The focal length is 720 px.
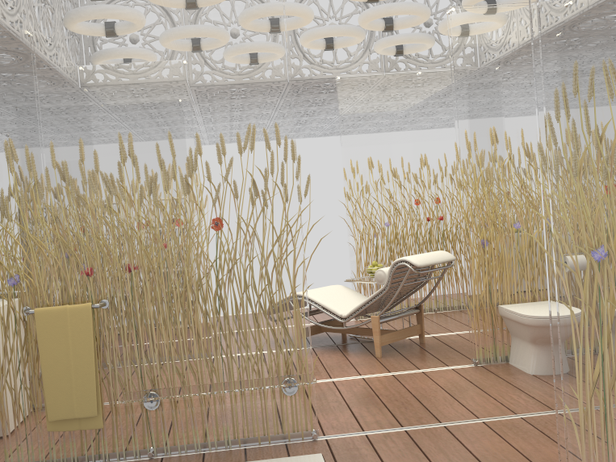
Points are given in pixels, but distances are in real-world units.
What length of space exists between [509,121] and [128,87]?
2.84 m

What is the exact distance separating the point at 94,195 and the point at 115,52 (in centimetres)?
74

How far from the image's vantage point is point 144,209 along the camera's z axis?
3.72 m

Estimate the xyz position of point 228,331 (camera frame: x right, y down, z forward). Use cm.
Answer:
(-42, 53, 379)

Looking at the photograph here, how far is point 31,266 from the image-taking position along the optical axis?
367 centimetres

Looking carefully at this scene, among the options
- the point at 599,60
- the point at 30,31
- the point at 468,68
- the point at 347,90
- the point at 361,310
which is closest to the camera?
the point at 599,60

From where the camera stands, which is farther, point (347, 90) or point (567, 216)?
point (347, 90)

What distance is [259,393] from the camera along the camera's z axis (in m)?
3.82

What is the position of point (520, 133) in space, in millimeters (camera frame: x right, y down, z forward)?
(1544, -707, 5231)

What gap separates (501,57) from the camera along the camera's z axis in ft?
17.1

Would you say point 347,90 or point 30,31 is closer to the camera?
point 30,31

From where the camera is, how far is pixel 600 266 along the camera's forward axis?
8.82 ft

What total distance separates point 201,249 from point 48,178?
2.82 ft

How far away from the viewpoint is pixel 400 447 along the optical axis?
12.0 feet

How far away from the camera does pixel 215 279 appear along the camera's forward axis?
3772mm

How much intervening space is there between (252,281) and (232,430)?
800 mm

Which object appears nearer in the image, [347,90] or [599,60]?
[599,60]

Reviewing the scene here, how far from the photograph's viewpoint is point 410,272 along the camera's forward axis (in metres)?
5.87

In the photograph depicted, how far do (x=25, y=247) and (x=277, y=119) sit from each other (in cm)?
146

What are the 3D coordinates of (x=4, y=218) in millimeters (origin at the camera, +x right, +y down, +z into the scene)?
(-1553, -64, 3645)

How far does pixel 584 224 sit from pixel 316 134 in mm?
13186

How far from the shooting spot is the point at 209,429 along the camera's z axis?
12.4 ft

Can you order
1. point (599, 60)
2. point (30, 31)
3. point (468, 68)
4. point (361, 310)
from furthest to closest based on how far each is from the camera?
point (361, 310) > point (468, 68) > point (30, 31) > point (599, 60)
